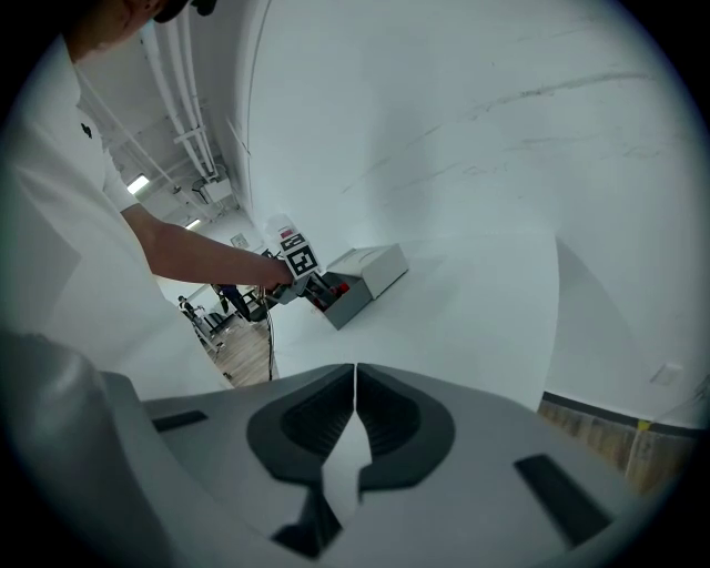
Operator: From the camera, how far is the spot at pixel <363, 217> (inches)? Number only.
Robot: 30
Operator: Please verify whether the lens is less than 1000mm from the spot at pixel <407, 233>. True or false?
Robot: true
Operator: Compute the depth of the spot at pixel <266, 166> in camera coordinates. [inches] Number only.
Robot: 50
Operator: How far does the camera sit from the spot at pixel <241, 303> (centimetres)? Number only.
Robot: 288
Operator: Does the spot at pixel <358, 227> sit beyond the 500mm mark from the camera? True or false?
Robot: true
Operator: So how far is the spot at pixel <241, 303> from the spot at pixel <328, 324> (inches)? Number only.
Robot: 129
